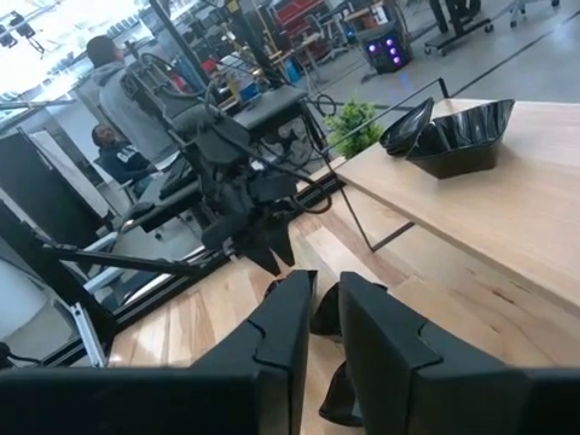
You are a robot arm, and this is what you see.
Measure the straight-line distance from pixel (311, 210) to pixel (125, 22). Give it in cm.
379 centimetres
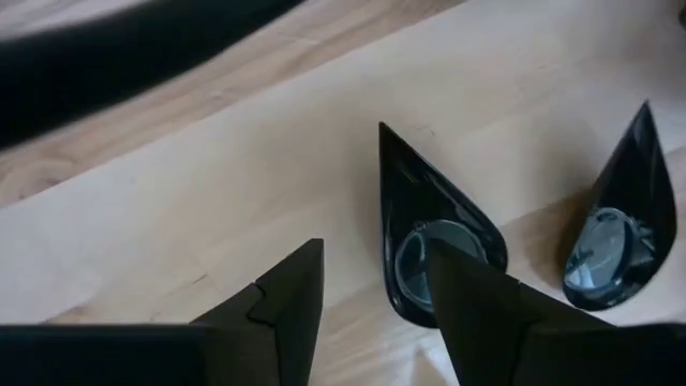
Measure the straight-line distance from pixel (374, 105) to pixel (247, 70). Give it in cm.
4 centimetres
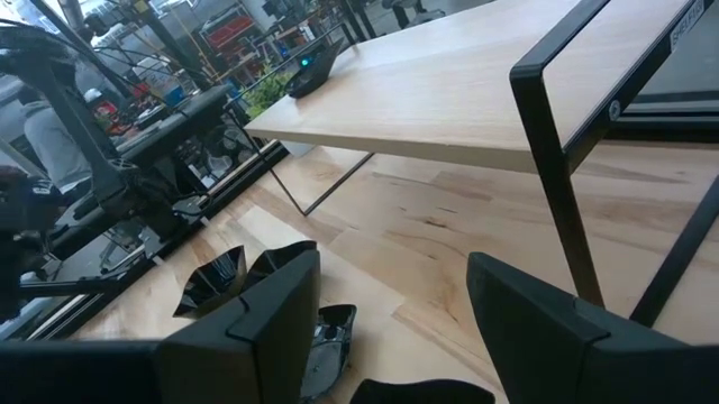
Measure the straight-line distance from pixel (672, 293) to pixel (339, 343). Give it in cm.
22 centimetres
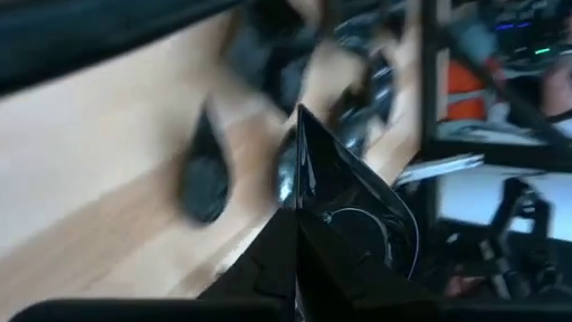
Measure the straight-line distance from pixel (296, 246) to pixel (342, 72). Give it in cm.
37 centimetres
